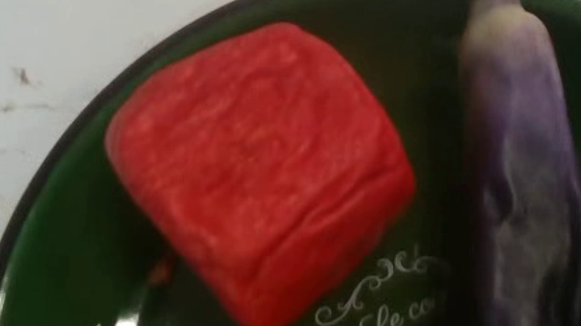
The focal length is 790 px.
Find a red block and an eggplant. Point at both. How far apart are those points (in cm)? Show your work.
Red block: at (258, 151), depth ≈ 18.0 cm
Eggplant: at (523, 175), depth ≈ 16.9 cm
Offset across the image ≈ 5.9 cm
Depth offset = 18.0 - 16.9 = 1.1 cm
Total distance = √(offset across the image² + depth offset²) = √(5.9² + 1.1²) = 6.0 cm
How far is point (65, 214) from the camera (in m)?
0.213
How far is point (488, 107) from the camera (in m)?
0.174
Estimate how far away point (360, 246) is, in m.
0.198
